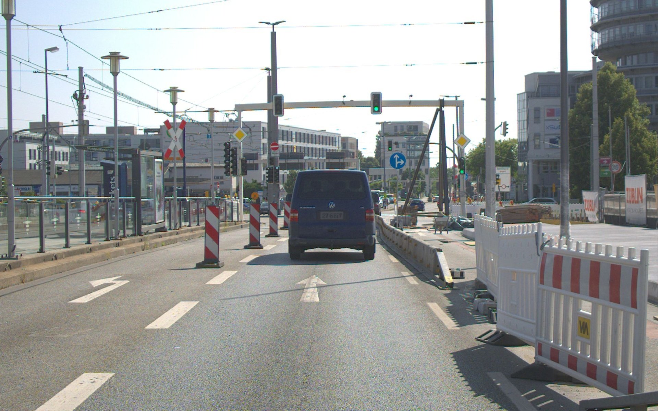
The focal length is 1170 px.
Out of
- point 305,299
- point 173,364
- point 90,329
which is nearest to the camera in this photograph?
point 173,364

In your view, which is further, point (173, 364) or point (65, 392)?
point (173, 364)

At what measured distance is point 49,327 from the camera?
12.7 meters

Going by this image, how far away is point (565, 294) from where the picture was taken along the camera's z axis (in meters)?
8.80

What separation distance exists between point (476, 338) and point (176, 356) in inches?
124

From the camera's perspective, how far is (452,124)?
182ft

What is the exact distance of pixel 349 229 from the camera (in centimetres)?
2420

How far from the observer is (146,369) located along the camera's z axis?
9750 mm

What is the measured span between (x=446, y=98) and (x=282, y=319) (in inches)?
1680

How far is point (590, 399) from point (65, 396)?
3.83 meters

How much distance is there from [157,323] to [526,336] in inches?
182

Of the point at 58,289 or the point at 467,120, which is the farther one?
the point at 467,120

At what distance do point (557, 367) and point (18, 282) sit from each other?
1069 cm

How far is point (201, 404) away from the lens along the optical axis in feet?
27.1

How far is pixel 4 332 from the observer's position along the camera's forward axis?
40.2 feet

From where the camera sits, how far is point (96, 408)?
26.3 ft

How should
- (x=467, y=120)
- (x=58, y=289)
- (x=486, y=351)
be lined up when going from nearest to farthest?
(x=486, y=351)
(x=58, y=289)
(x=467, y=120)

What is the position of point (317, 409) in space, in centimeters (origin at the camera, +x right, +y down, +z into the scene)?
(-6, 142, 808)

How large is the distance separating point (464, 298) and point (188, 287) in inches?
169

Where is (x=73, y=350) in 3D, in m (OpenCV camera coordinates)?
(-2.35, 1.38, 10.90)

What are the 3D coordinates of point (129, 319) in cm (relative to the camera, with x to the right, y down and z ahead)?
(-229, 136, 1363)

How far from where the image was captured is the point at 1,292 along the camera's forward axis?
16774 millimetres

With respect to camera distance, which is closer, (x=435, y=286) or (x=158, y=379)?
(x=158, y=379)
